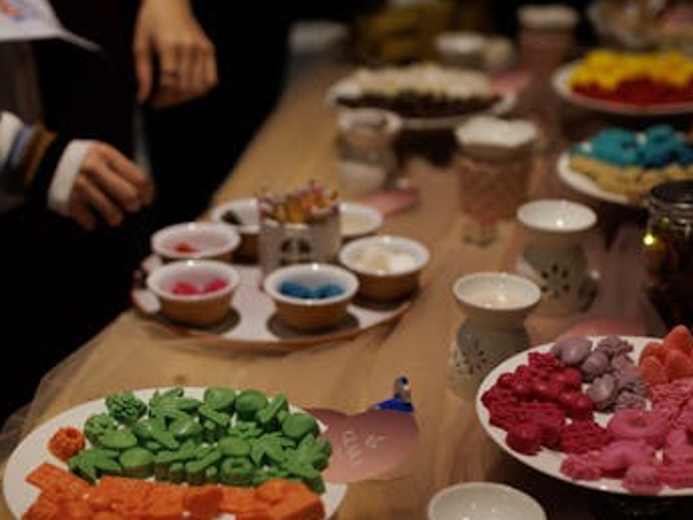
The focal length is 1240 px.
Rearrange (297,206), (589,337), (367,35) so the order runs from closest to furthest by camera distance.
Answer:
(589,337)
(297,206)
(367,35)

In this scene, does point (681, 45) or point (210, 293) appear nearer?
point (210, 293)

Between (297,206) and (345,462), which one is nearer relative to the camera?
(345,462)

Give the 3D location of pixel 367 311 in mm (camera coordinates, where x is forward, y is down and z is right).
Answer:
(1480, 61, 25)

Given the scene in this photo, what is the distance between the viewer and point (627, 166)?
176cm

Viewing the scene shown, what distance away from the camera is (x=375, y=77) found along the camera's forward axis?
2.19 meters

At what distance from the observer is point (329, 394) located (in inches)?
51.1

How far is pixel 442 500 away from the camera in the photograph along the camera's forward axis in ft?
3.13

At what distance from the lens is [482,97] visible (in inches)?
82.1

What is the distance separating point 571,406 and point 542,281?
333 mm

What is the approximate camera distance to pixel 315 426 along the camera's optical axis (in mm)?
1125

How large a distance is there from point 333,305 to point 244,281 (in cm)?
21

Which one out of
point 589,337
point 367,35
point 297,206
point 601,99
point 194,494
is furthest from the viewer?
point 367,35

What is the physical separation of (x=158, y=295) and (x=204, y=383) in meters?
0.15

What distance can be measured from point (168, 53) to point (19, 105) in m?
0.26

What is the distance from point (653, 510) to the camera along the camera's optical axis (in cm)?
104

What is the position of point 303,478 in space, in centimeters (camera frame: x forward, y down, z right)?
(105, 19, -4)

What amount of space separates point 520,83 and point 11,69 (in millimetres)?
934

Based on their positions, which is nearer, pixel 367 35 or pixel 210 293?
pixel 210 293

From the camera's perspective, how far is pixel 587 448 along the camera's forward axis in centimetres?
108

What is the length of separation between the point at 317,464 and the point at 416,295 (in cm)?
48

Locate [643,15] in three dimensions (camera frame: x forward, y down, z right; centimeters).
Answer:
(235, -46, 56)

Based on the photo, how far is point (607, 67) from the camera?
7.05 feet
